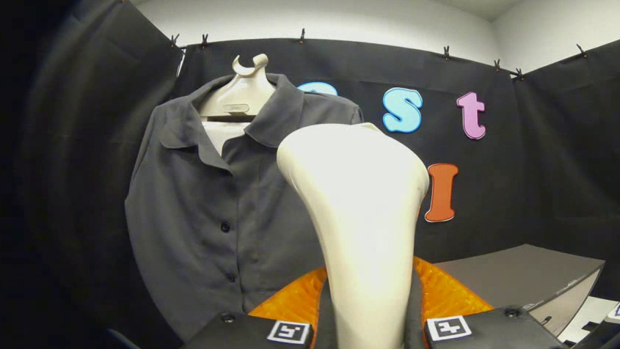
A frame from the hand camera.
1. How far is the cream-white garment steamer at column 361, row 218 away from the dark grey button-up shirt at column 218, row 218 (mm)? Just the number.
308
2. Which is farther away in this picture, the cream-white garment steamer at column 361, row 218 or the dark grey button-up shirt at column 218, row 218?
dark grey button-up shirt
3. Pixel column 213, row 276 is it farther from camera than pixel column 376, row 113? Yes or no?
no
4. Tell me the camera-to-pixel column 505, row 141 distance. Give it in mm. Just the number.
999
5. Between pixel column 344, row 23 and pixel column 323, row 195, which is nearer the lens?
pixel column 323, row 195
